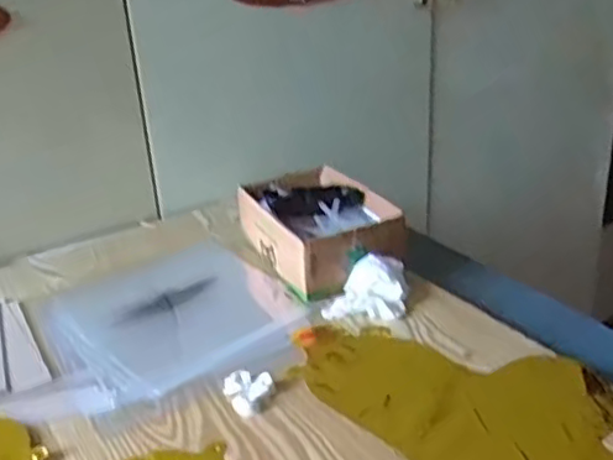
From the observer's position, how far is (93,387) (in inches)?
25.11

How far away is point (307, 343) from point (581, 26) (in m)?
0.95

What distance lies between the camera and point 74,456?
22.09 inches

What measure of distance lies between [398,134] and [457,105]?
0.38 metres

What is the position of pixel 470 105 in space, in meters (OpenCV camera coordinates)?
(0.350, -0.265, 1.522)

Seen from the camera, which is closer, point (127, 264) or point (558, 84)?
point (127, 264)

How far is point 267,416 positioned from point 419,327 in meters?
0.19

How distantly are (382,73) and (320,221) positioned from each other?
0.45 metres

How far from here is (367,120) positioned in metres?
1.22

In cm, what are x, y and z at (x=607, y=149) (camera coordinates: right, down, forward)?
(63.4, -17.0, 149.6)

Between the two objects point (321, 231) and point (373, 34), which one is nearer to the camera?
point (321, 231)

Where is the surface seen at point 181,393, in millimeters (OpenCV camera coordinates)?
(-109, 143, 625)

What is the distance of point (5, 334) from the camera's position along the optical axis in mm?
721

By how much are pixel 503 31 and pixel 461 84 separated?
151 millimetres

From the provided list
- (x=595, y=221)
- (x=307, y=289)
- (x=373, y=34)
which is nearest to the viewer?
(x=307, y=289)

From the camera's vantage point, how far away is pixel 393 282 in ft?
2.40

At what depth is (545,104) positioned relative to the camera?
1.44m

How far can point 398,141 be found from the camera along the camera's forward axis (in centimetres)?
122.2

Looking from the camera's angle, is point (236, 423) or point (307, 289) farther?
point (307, 289)

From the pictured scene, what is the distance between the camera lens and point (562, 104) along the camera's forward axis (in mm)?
1422

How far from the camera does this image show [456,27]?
1.41 metres

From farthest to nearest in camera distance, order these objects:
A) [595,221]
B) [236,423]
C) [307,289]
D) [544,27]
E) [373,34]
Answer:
[595,221], [544,27], [373,34], [307,289], [236,423]

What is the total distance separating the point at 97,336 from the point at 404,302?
0.31 metres
